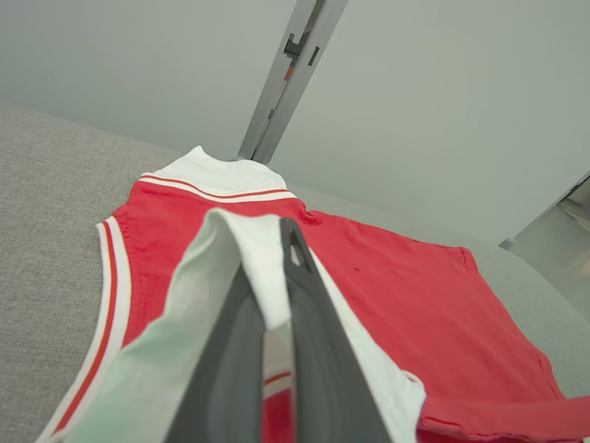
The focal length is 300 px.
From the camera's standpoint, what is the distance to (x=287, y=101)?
1.980 ft

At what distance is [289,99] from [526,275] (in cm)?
53.0

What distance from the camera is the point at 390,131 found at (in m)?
0.705

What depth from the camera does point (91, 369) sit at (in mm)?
140

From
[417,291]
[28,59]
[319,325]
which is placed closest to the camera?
[319,325]

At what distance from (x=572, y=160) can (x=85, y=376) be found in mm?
1229

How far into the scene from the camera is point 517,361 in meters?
0.306

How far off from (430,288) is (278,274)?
301 millimetres

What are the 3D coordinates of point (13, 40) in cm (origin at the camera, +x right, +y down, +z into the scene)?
(-45.5, -29.4, 41.4)

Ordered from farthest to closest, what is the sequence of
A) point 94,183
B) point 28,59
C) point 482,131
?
point 482,131
point 28,59
point 94,183

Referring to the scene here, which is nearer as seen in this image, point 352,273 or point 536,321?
point 352,273

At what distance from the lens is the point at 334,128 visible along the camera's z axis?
2.187 feet

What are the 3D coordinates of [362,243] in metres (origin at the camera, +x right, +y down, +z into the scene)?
(0.074, 0.024, 0.338)

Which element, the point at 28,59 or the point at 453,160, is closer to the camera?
the point at 28,59

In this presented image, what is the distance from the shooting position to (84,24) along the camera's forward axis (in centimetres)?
43.0

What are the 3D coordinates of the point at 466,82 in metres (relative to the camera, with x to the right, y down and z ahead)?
(0.375, -0.304, 0.667)

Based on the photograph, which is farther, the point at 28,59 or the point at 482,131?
the point at 482,131

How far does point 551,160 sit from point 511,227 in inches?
10.52

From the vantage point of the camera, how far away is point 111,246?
19.2 cm

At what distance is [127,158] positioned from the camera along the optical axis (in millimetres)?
280

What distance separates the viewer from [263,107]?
599 mm

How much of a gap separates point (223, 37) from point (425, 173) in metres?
0.599

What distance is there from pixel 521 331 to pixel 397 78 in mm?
500
